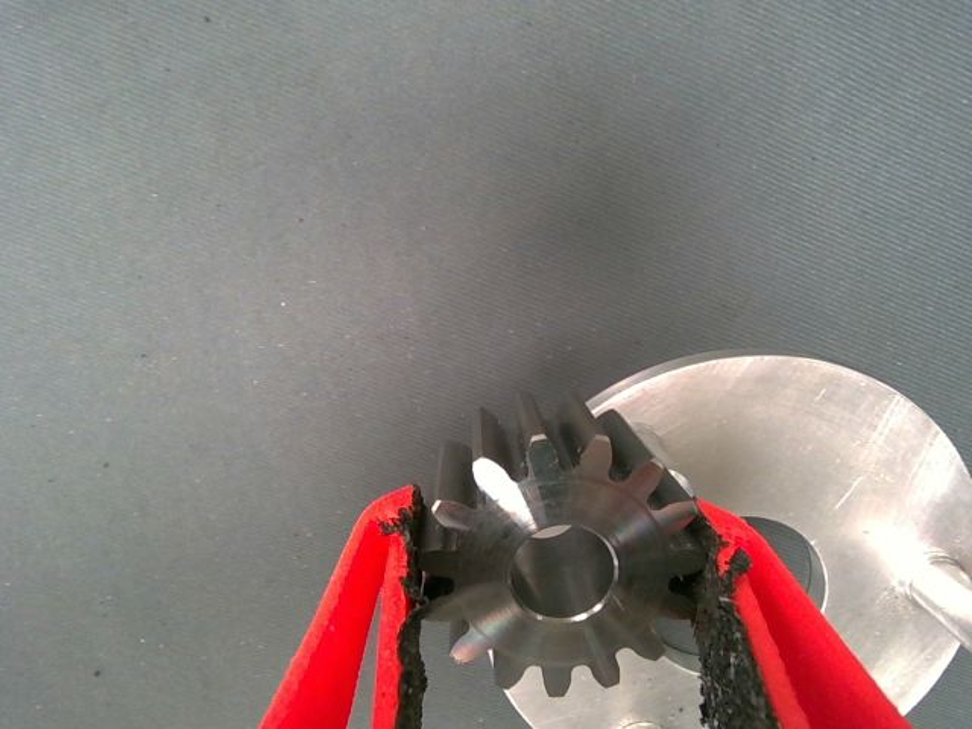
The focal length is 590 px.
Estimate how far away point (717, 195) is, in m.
0.14
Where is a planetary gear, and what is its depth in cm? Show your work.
Pixel: (555, 549)
Endpoints: (423, 524), (697, 569)
Size in the image = √((697 − 423)² + (569 − 524)²) = 278 px
Actual size ≈ 4.0 cm
Depth = focal length × actual size ÷ size in the image = 590 × 4.0 ÷ 278 = 8.5 cm
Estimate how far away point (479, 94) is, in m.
0.13
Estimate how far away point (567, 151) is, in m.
0.13
